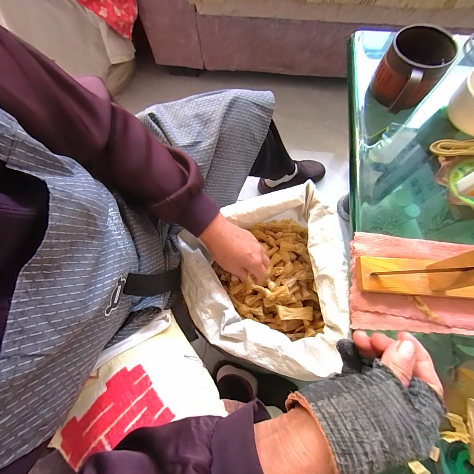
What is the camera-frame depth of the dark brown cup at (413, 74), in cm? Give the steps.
Edges: (440, 28), (382, 105)
True span parallel to the image plane ~ 16.0 cm
Span in the image = sqrt((440 - 382)**2 + (105 - 28)**2) = 96 px
Focal length ~ 240 px
Distance from the camera = focal length * true span / span in the image = 240 * 16.0 / 96 = 40.0 cm
